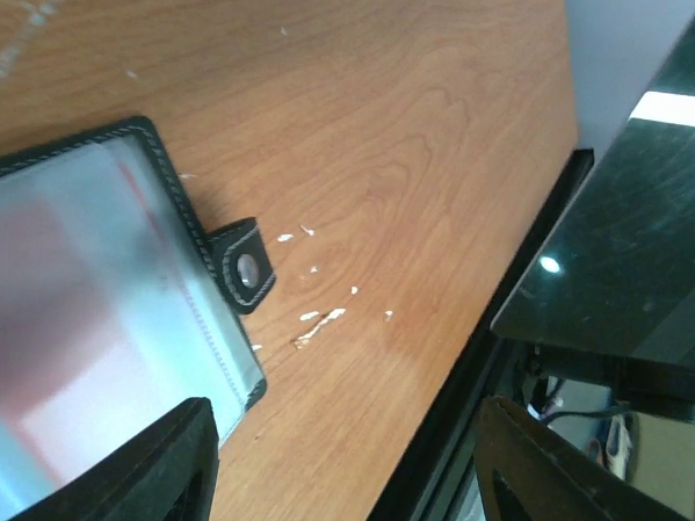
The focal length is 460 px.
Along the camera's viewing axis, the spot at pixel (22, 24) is 10.8 cm out.
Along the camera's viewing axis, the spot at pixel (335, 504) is 21.0 cm out.
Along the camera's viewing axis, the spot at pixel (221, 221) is 15.5 cm out.
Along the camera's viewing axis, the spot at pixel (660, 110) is 6.5 cm out.
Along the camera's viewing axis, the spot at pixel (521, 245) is 39.9 cm out.
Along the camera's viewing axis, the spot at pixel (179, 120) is 14.1 cm out.
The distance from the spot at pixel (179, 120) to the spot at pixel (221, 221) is 3.5 cm.
